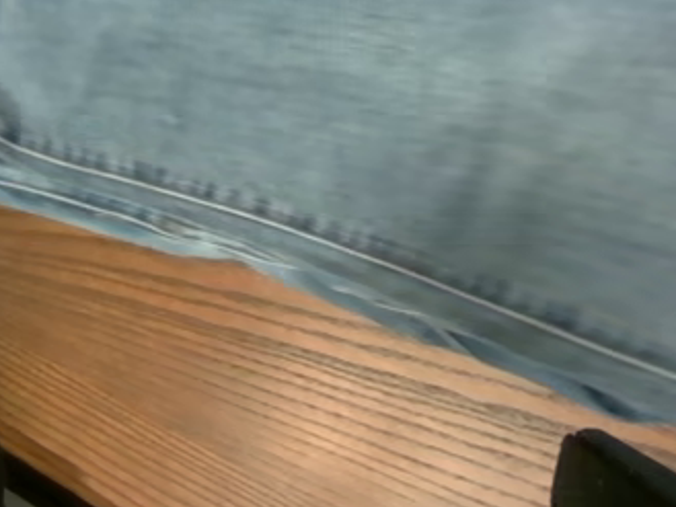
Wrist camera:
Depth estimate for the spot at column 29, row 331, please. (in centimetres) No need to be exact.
42cm
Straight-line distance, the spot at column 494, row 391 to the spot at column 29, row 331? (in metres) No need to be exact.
0.29m
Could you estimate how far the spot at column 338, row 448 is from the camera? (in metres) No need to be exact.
0.36m
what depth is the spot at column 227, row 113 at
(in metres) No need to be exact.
0.34m
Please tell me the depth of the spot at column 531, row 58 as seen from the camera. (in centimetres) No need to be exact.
29cm
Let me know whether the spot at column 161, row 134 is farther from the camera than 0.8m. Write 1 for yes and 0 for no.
0
